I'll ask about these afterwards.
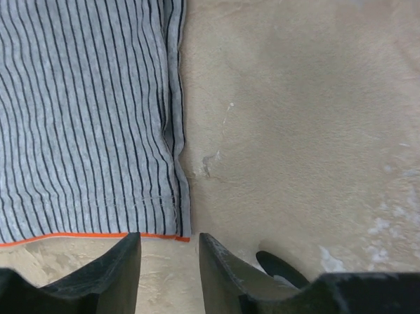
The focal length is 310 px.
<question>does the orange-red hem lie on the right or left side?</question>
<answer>left</answer>
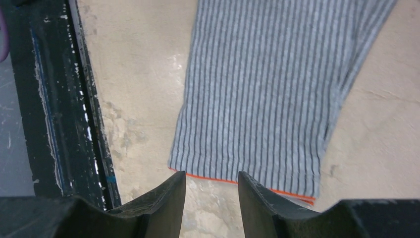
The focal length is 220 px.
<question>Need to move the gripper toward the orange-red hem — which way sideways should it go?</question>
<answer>right</answer>
